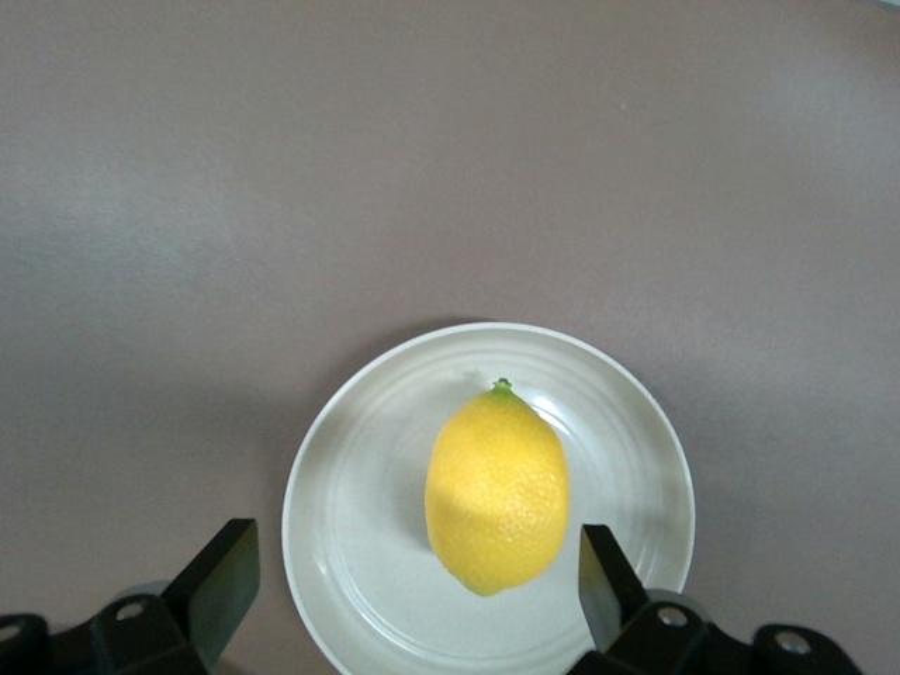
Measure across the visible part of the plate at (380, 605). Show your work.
Actual span ≈ 19.3 cm
Edge pixels: (286, 498), (692, 498)
Apparent span = 692 − 286 = 406 px
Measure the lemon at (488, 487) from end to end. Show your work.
Actual span ≈ 7.0 cm
Edge pixels: (439, 434), (554, 558)
Apparent span = √((554 − 439)² + (558 − 434)²) = 169 px
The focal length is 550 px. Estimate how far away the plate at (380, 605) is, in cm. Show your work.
Depth = focal length × actual span ÷ apparent span = 550 × 19.3 ÷ 406 = 26.1 cm
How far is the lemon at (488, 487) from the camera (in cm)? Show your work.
Depth = focal length × actual span ÷ apparent span = 550 × 7.0 ÷ 169 = 22.8 cm
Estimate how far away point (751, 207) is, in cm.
28.3
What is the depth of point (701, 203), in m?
0.281
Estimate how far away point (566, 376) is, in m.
0.266
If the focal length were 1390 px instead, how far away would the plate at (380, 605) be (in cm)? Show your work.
Depth = focal length × actual span ÷ apparent span = 1390 × 19.3 ÷ 406 = 66.1 cm
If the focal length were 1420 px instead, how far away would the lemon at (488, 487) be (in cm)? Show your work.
Depth = focal length × actual span ÷ apparent span = 1420 × 7.0 ÷ 169 = 58.8 cm
